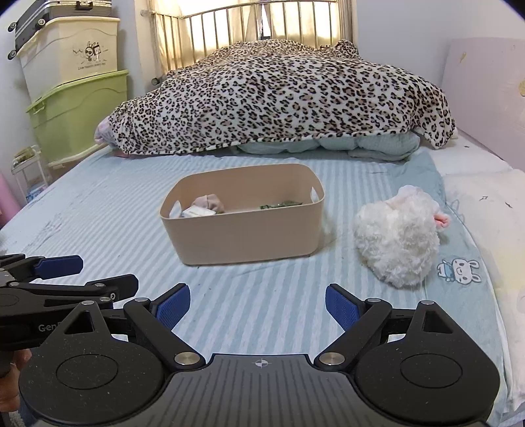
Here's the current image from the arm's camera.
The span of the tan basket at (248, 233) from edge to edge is 26.8 centimetres.
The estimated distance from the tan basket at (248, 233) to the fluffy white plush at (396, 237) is 24.1 centimetres.
